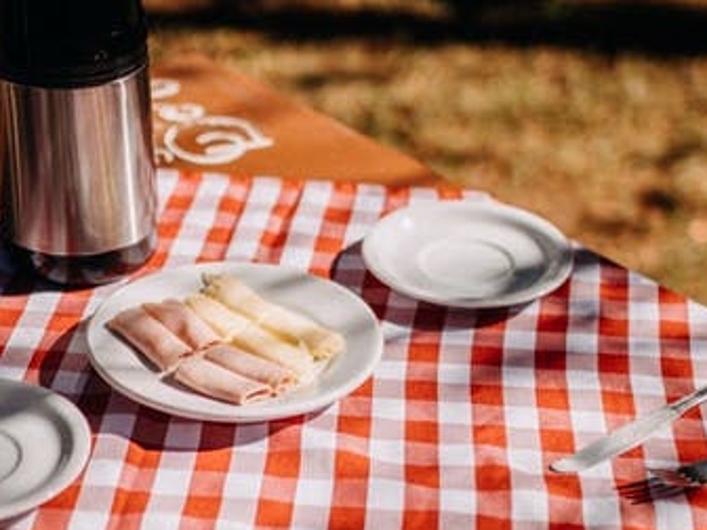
From the image, estimate how long the plate with sliced ham at [234, 341] really is. Reply in plain English.
I'd guess 0.18 meters.
Depth to the stainless steel thermos, please. Reply in plain English.
The camera is 1.26 meters from the stainless steel thermos.
